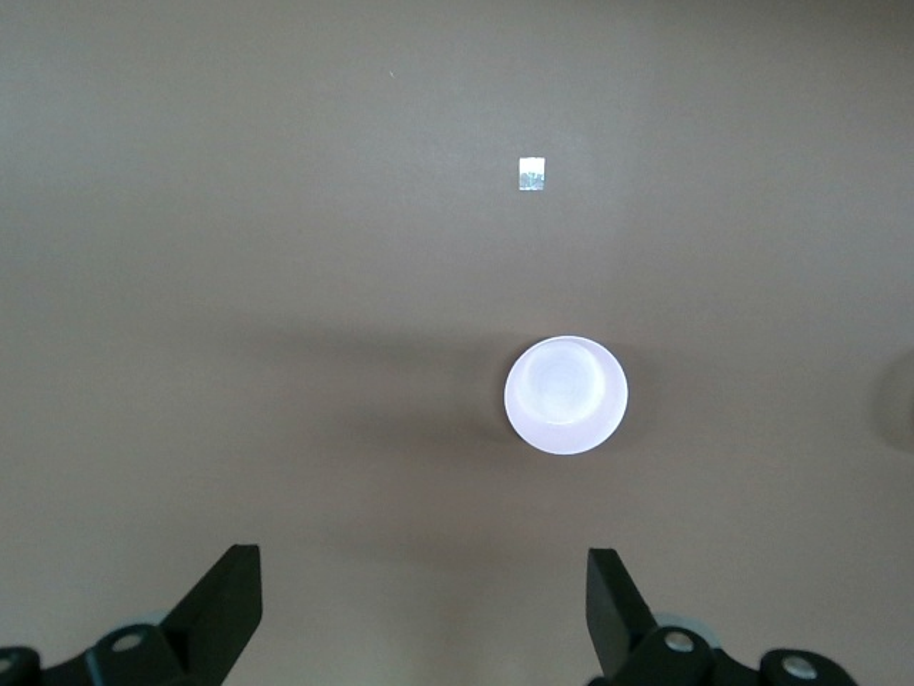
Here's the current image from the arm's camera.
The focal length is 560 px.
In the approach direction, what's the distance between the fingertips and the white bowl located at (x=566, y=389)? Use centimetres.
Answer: About 41.7 cm
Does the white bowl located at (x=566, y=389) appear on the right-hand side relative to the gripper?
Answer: Yes
